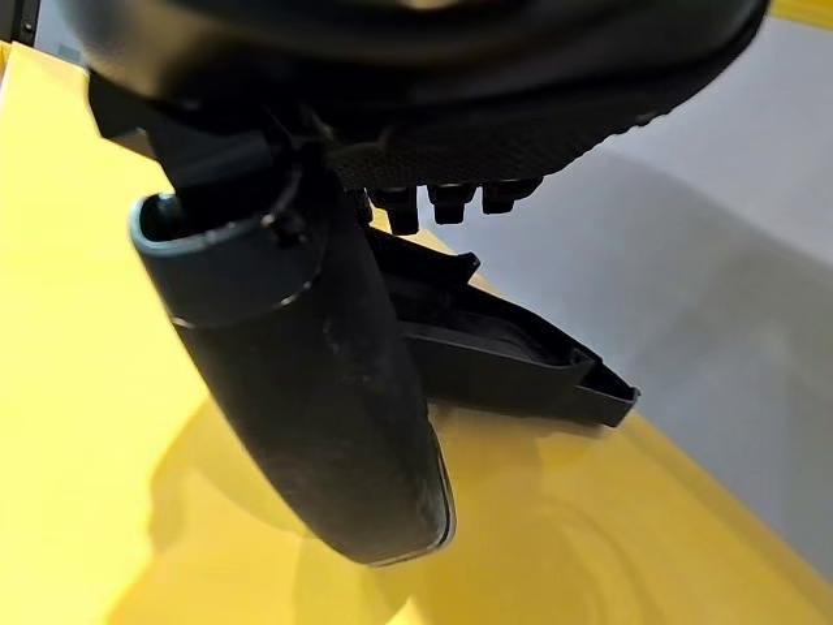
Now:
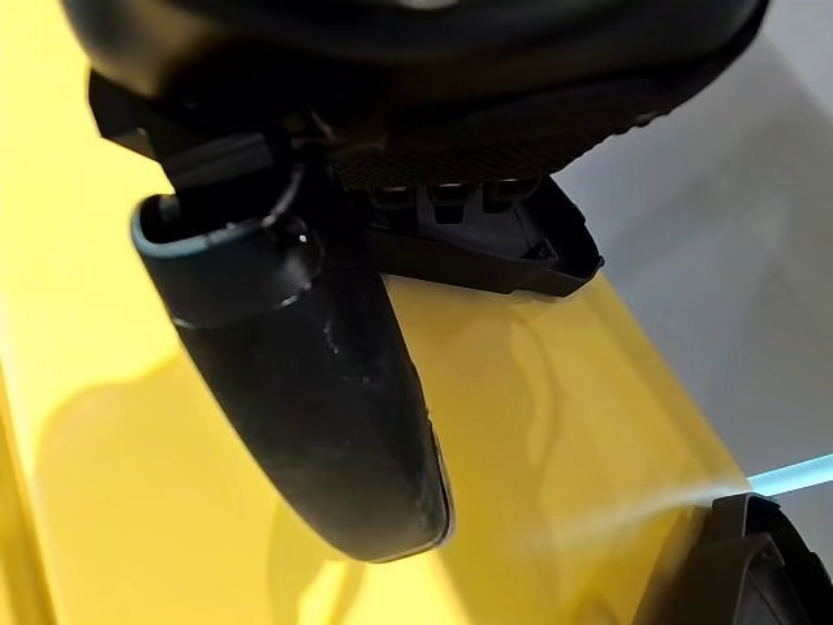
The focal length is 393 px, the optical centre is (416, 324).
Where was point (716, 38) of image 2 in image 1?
on the gripper
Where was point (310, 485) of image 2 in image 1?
on the gripper
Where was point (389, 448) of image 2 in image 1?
on the gripper
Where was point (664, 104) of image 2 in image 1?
on the gripper
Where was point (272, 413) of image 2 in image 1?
on the gripper
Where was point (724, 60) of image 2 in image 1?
on the gripper
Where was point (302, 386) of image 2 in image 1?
on the gripper
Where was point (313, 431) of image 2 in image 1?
on the gripper
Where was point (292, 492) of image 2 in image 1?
on the gripper
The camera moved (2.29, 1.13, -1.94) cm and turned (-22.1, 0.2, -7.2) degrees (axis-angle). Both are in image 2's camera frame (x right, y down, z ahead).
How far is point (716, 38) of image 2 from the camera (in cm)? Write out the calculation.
Match in image 1: it moves with the camera, so can't triangulate
Depth ≈ 4.6 cm
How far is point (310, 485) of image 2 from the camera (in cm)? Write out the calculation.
Match in image 1: it moves with the camera, so can't triangulate
Depth ≈ 7.8 cm
